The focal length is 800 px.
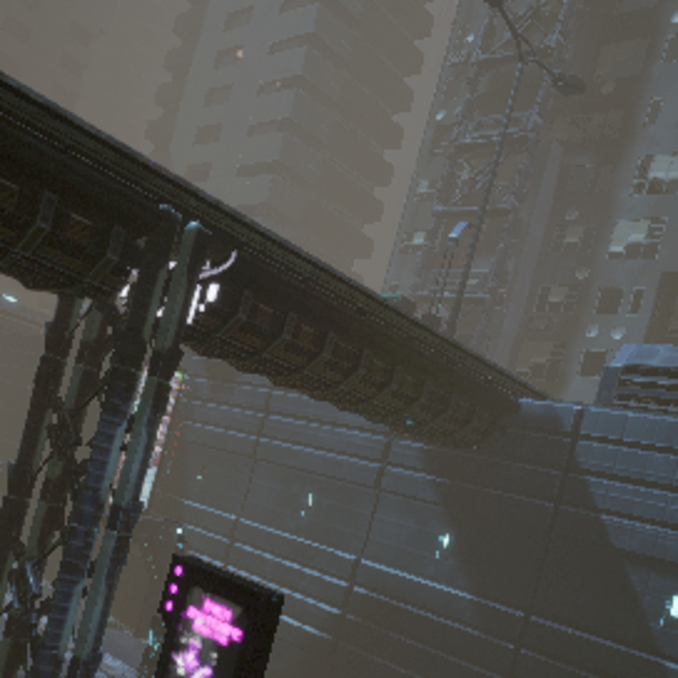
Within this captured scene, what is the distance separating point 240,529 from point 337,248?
3767cm

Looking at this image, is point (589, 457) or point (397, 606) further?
point (397, 606)

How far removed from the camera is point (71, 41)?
7857 centimetres

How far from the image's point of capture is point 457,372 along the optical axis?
2143cm

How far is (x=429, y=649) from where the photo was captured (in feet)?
76.5

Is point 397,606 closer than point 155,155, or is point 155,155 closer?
point 397,606

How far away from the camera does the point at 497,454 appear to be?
79.5 ft

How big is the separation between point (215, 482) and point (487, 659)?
13.4 metres

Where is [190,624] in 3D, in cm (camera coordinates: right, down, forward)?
(-248, 480, 1257)

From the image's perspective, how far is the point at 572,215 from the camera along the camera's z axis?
138 ft

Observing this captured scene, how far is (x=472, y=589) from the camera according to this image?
23.4m

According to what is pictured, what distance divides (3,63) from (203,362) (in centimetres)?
5375

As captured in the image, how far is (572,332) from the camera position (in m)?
39.9

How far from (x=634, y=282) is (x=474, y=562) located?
1988 cm

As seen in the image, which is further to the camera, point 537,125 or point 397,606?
point 537,125

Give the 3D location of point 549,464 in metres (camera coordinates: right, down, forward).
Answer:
(5.88, 3.74, 23.17)

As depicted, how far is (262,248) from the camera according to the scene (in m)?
16.1

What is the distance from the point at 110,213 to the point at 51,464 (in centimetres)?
588

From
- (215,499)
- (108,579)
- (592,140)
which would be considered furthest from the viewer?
(592,140)

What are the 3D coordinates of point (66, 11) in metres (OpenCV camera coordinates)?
(-25.80, -29.75, 78.09)

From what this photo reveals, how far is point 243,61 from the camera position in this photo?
6279 cm

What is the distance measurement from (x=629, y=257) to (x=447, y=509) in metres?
19.8

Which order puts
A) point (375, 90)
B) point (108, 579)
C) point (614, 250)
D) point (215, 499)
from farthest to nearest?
point (375, 90), point (614, 250), point (215, 499), point (108, 579)
